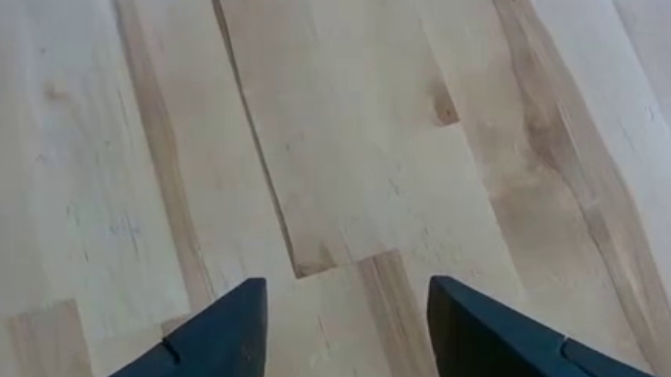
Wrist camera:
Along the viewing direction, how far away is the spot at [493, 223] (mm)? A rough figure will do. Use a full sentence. From the lens, the spot at [493, 223] is about 214 millimeters away.
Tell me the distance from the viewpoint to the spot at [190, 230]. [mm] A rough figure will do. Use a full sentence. From the viewpoint of this photo, the spot at [190, 230] is 204 millimeters away.
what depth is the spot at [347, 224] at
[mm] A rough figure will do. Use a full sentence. The spot at [347, 224] sits 209 millimeters from the camera.
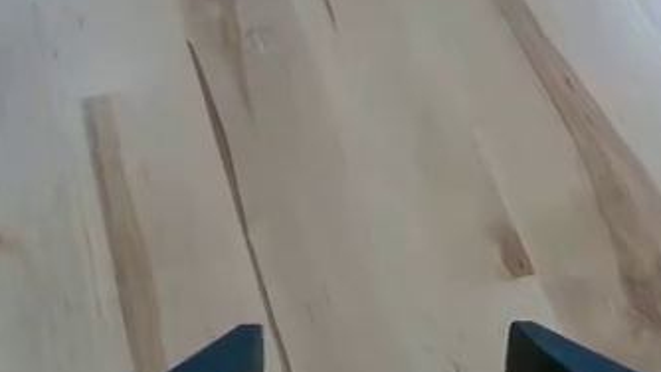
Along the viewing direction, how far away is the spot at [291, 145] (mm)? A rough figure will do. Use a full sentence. From the lens, the spot at [291, 145] is about 231 millimeters away.
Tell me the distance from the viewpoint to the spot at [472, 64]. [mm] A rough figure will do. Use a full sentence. From the viewpoint of this photo, the spot at [472, 64] is 248 millimeters away.
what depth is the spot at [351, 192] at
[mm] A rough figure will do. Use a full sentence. The spot at [351, 192] sits 223 millimeters from the camera.
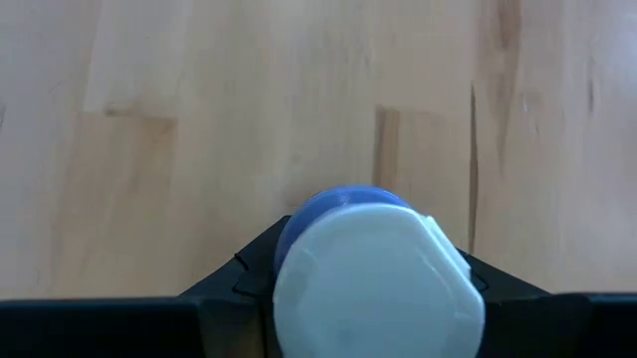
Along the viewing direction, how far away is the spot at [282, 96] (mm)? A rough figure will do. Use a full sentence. From the lens, the spot at [282, 96] is about 147 millimeters away.
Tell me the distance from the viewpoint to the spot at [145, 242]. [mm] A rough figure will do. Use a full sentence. From the viewpoint of this photo, the spot at [145, 242] is 138 millimeters away.
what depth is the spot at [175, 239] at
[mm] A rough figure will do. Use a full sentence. The spot at [175, 239] sits 138 millimeters from the camera.
